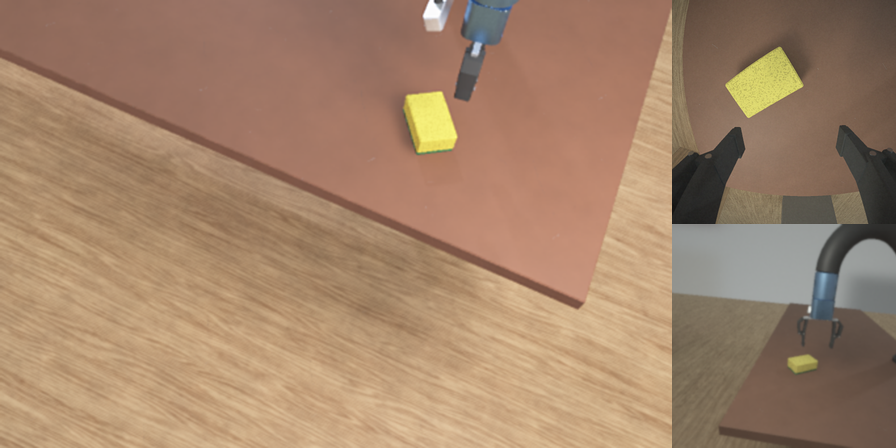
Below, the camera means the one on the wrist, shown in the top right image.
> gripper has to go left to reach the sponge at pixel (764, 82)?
yes
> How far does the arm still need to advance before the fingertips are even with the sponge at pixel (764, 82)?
Still 68 millimetres.
